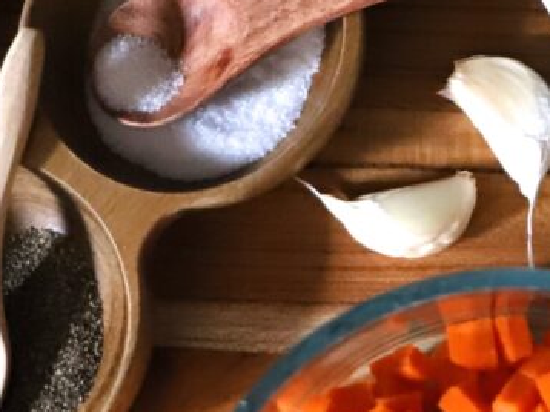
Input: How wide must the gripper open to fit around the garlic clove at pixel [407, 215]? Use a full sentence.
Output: The garlic clove at pixel [407, 215] has a width of 16 mm.
